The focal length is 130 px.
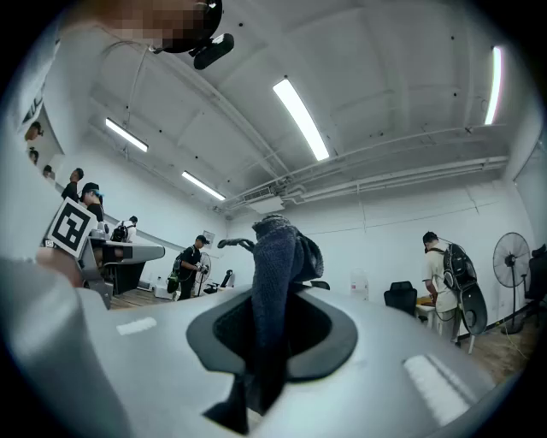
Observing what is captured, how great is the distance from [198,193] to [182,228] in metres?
1.202

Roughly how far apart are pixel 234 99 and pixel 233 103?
0.212 feet

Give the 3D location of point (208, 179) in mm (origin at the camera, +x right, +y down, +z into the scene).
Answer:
(-1856, -1069, 3283)

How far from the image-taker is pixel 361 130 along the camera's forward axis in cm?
195.1

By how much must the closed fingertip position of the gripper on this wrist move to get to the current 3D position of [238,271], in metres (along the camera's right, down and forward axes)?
(-1.065, 1.525, 3.420)

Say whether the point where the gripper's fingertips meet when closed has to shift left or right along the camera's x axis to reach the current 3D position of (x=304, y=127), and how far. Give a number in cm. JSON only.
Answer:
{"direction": "right", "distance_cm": 37.8}

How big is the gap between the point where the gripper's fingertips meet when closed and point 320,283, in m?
1.901

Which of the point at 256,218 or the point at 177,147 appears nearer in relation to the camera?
the point at 177,147

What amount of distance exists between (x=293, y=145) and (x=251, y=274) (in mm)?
3235

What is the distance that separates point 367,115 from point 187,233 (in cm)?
531.1

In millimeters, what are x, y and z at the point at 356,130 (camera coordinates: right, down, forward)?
(1602, -1702, 1984)

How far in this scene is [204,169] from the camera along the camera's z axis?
2.991 m

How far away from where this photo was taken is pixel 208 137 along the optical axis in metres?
2.234

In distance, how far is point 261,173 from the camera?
3089mm

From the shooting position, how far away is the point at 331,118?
1.902 m

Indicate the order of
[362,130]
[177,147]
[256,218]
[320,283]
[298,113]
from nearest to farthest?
[298,113] < [320,283] < [362,130] < [177,147] < [256,218]

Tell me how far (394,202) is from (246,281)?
388.1 centimetres

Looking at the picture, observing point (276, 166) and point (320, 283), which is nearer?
point (320, 283)

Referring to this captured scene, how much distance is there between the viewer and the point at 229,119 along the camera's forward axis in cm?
191.6

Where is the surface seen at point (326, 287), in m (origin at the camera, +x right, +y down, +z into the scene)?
(0.721, 0.977, 1.617)

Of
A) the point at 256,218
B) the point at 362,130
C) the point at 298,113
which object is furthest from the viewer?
the point at 256,218

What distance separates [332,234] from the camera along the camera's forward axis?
2504mm

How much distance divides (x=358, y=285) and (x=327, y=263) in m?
0.724

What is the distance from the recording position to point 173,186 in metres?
3.306

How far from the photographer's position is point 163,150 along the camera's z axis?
235.5cm

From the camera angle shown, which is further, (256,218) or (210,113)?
(256,218)

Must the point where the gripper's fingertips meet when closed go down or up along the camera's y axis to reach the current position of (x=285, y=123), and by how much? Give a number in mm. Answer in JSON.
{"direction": "up", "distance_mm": 1767}
